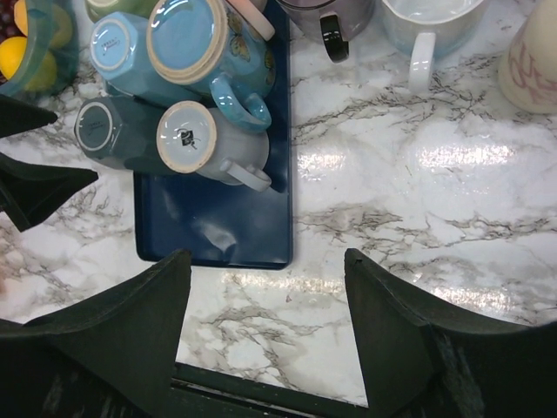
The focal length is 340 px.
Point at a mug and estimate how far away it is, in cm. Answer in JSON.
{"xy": [197, 141], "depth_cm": 31.9}
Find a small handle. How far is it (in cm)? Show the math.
Location: (424, 43)
Edge pixels: (411, 61), (433, 64)
Apparent size = sqrt((433 - 411)**2 + (64 - 61)**2) = 22 px
Real size ~ 1.6 cm
Depth = focal length * real size / apparent size = 340 * 1.6 / 22 = 24.7 cm
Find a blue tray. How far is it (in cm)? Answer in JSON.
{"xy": [231, 225], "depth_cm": 41.0}
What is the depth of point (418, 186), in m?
0.337
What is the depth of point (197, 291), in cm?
43.6
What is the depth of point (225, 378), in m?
0.436
